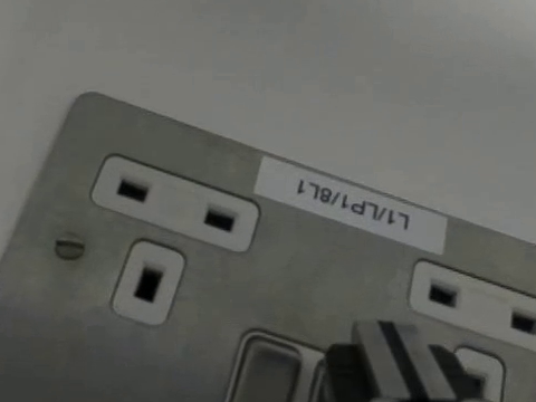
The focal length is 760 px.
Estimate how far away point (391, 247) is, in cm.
19.4
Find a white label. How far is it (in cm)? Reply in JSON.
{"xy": [299, 188], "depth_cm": 19.6}
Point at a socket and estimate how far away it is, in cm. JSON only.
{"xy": [145, 193], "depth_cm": 18.6}
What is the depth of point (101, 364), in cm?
16.7
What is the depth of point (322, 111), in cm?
20.7
